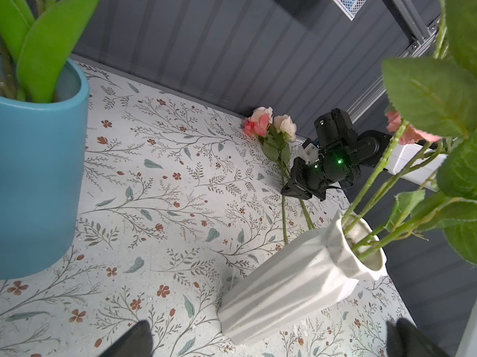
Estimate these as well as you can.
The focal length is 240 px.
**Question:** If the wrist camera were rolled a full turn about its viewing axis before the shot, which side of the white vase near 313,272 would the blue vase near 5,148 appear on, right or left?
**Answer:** left

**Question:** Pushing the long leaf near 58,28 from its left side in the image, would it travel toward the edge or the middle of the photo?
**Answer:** the middle

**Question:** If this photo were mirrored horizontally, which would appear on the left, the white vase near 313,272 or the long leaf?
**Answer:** the white vase

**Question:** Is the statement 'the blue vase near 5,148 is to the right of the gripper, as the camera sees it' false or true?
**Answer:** false

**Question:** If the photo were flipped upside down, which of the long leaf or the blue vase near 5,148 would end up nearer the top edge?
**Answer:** the blue vase

